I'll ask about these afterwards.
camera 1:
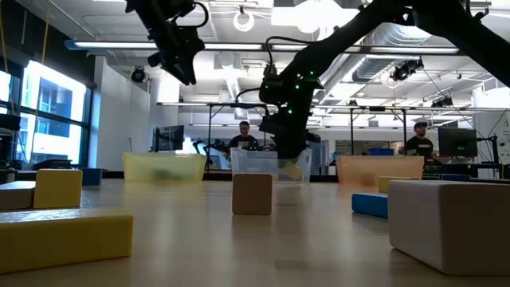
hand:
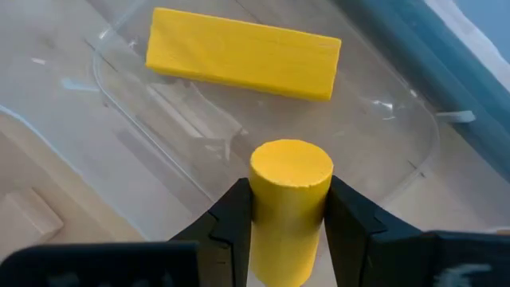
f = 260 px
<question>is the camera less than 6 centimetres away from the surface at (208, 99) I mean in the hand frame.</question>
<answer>no</answer>
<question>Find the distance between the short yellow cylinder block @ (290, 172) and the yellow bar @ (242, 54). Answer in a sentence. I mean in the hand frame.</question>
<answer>I'd say 6.4 centimetres.</answer>
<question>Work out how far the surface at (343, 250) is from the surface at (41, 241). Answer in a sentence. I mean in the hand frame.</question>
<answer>My estimate is 16.7 centimetres.</answer>
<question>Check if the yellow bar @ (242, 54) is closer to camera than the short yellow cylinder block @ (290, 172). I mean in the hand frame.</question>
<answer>no</answer>
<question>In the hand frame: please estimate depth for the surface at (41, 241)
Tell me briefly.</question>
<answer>14.5 centimetres.</answer>
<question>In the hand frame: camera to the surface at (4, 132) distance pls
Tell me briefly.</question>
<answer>Somewhere near 14.9 centimetres.</answer>
